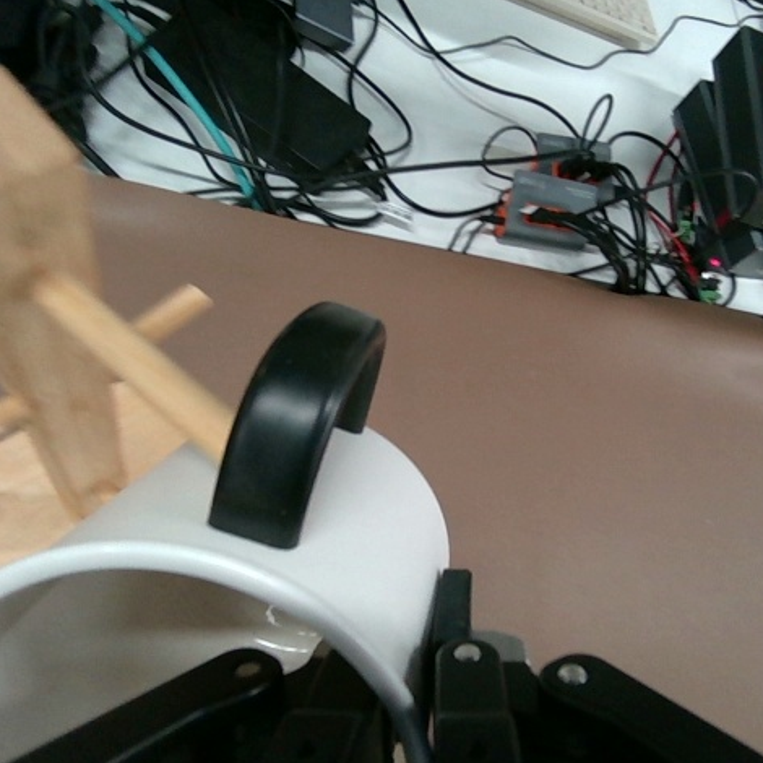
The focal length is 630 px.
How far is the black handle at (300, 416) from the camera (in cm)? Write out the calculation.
True size ~ 4.4 cm
Endpoints: (259, 543), (338, 304)
Size in the image = sqrt((338 - 259)**2 + (543 - 304)**2) = 252 px
Depth = focal length * true size / size in the image = 630 * 4.4 / 252 = 11.0 cm
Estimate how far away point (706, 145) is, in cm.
74.2
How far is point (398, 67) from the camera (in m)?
0.657
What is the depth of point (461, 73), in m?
0.691
